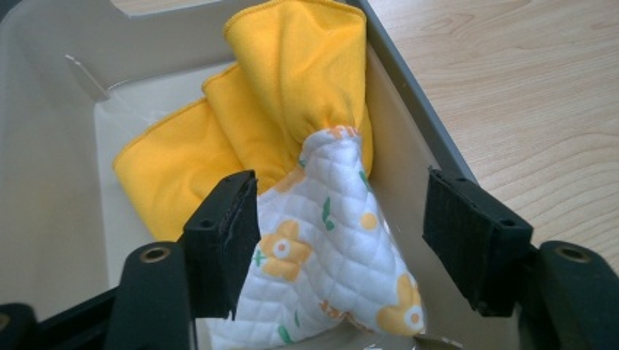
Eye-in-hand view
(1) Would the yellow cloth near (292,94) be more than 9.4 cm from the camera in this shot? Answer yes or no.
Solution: Yes.
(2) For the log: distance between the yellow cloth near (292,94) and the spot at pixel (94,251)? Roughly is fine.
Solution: Estimated: 15 cm.
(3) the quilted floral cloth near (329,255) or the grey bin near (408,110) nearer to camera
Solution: Closer: the quilted floral cloth
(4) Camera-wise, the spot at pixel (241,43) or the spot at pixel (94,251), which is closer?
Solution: The closer one is the spot at pixel (241,43).
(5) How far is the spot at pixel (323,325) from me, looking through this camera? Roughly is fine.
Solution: Somewhere near 14 cm.
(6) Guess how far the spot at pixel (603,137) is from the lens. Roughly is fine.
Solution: Its depth is about 25 cm.
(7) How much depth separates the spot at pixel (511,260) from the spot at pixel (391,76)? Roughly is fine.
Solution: by 9 cm
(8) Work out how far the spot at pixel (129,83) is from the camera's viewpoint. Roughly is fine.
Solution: Around 25 cm.
